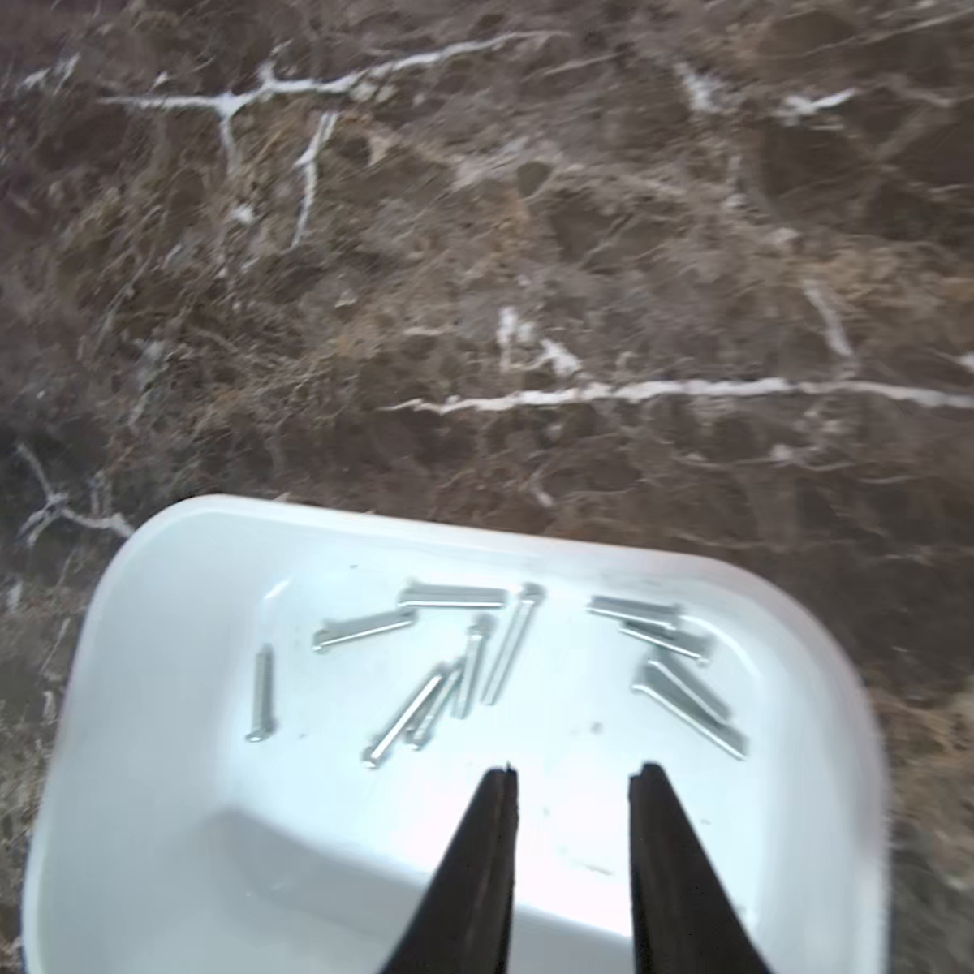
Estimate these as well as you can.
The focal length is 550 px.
* **the screw at [264, 728] horizontal offset from tool tip:** Left: 127 mm
* **fingertip plane to the screw at [264, 728]:** 101 mm
